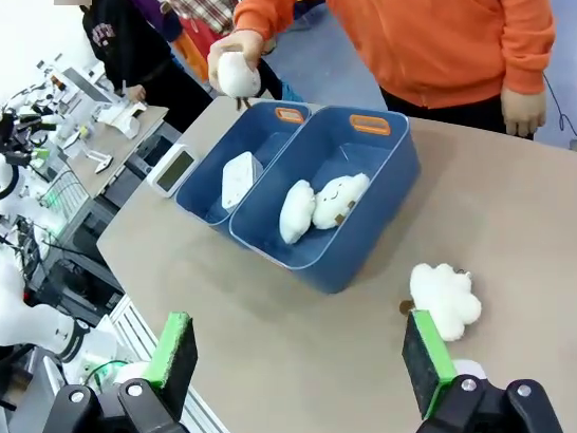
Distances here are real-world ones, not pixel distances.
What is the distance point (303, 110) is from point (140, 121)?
4.951 feet

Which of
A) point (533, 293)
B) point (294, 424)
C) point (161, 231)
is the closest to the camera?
point (533, 293)

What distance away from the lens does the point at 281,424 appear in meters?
0.457

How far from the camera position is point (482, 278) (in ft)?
1.411

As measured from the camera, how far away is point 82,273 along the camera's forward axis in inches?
88.03

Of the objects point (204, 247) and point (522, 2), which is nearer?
point (522, 2)

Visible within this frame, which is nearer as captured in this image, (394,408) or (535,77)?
(394,408)

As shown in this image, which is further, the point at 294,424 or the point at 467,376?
the point at 294,424

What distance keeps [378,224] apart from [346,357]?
0.188 metres

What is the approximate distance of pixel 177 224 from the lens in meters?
0.860

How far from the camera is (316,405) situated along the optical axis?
0.449 meters

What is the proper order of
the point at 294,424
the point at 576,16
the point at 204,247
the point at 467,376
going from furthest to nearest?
the point at 576,16 → the point at 204,247 → the point at 294,424 → the point at 467,376

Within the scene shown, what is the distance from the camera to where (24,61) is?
2735 mm

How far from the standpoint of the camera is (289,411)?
18.21 inches

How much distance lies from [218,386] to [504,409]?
0.533m

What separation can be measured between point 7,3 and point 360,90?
322.8cm

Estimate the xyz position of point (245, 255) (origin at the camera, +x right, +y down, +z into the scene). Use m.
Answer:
(-0.076, 0.069, 0.678)

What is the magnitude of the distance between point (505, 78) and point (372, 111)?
235 mm

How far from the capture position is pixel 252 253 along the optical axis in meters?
0.672

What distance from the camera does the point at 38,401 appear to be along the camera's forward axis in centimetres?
88.6

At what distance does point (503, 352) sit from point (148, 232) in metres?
0.815

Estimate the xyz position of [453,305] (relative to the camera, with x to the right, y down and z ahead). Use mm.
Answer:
(187, 101, 399)

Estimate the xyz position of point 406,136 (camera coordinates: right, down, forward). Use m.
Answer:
(0.164, -0.111, 0.509)
